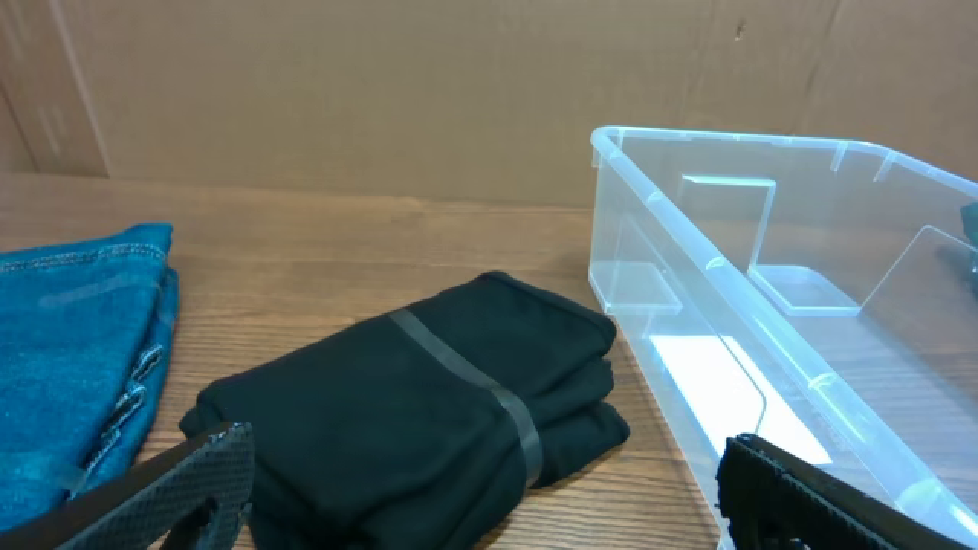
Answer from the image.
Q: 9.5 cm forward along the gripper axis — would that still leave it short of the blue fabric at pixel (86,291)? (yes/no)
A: Yes
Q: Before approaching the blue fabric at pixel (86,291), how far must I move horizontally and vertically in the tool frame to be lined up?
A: Left 26.8 cm and down 8.0 cm
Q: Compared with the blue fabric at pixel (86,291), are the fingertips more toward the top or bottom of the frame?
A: Bottom
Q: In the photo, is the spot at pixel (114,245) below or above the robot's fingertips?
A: Above
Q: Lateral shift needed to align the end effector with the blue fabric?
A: Left 26.8 cm
